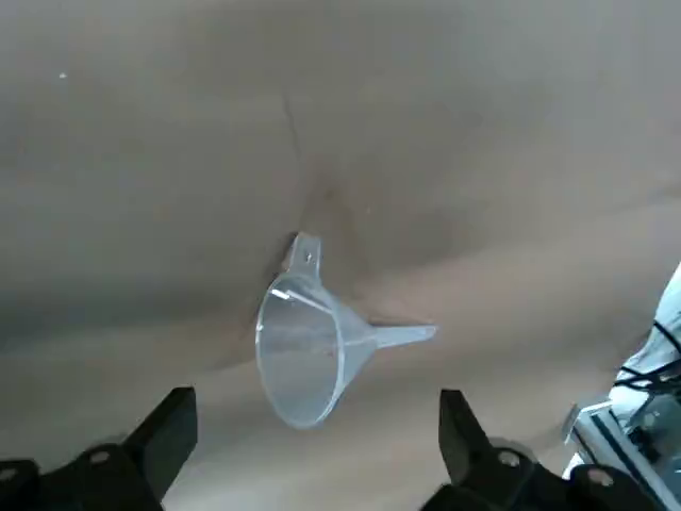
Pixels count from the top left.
Operator: what depth is the spot at (x=242, y=210) at
Use mm.
Robot: 227
Operator: Which of the spot at (x=179, y=485) or the spot at (x=214, y=419) is the shorter distance from the camera?
Robot: spot at (x=214, y=419)
Operator: What's the depth of the spot at (x=151, y=430) in this frame (mm)?
Robot: 110
